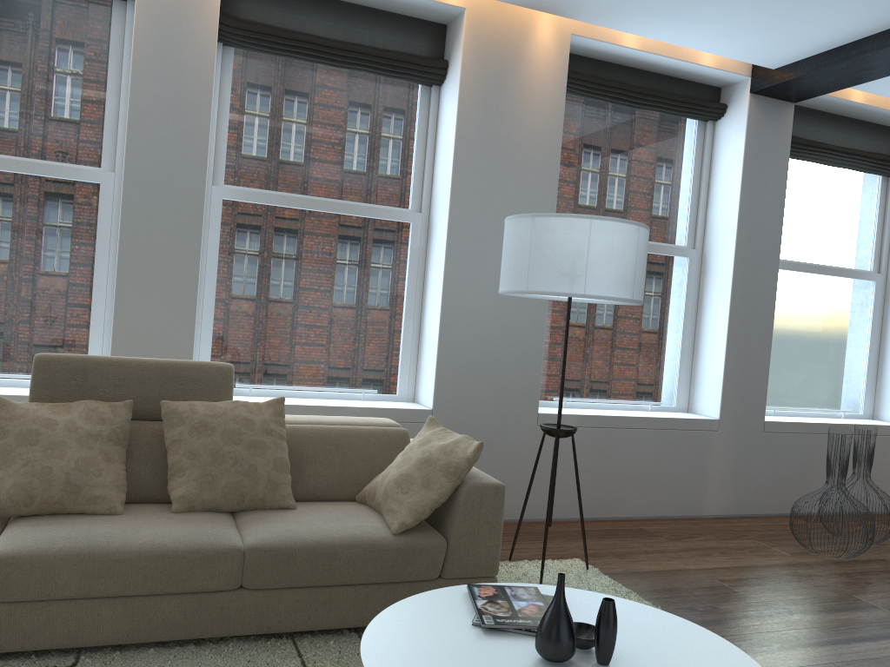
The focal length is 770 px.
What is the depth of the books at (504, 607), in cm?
220.1
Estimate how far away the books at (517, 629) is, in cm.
219.5
